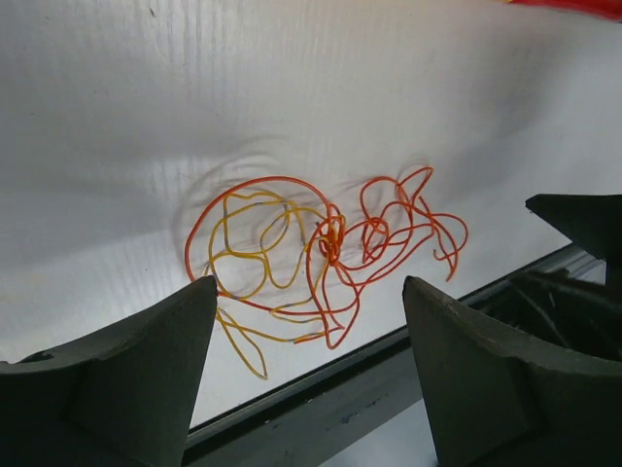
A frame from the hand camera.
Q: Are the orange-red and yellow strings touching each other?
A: Yes, they are tangled together.
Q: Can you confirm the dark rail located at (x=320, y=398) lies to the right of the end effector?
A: Yes
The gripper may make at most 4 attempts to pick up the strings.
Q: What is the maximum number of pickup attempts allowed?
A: At most 4 attempts are allowed.
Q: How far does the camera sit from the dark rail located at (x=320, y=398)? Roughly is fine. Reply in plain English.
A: Maybe 13 inches.
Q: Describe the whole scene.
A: Thin orange-red and yellow strings lie in a loose tangle on a pale surface. Two dark gripper fingers reach in from the bottom, a long dark bar runs diagonally behind them, and another dark shape is at the right. Part of a red object shows at the top right edge.
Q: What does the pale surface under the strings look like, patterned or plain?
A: The pale surface looks mostly plain, with soft shadows across it.
